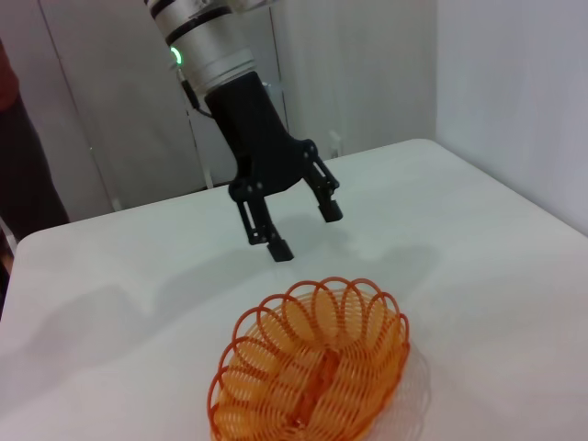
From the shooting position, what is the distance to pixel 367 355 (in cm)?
45.9

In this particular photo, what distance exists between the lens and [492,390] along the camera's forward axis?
1.417 ft

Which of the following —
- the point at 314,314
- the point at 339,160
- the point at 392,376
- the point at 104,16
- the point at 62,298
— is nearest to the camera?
the point at 392,376

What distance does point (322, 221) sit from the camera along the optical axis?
0.672m

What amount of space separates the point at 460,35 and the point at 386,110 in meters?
0.436

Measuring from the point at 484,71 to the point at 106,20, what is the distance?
3.763 ft

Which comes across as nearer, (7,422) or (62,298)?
(7,422)

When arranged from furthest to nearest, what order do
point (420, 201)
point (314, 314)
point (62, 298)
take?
point (420, 201)
point (62, 298)
point (314, 314)

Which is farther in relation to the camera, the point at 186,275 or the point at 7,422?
the point at 186,275

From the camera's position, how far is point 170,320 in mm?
541

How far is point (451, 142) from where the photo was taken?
806 millimetres

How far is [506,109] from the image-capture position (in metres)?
0.665

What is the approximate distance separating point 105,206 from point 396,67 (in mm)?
1106

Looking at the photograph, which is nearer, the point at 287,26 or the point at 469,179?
the point at 469,179

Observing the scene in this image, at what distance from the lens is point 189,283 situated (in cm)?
59.1

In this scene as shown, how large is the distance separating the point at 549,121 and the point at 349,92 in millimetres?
775

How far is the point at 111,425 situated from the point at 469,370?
11.24 inches

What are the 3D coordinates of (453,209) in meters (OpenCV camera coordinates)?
(0.183, -0.015, 0.667)

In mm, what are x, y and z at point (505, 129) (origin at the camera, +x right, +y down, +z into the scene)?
(248, -113, 677)

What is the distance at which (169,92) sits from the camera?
5.436ft

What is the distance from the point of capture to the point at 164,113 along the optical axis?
168.9 cm

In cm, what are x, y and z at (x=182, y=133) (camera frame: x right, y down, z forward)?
(-36.8, -27.8, 174.6)

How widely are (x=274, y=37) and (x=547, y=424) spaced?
5.190ft
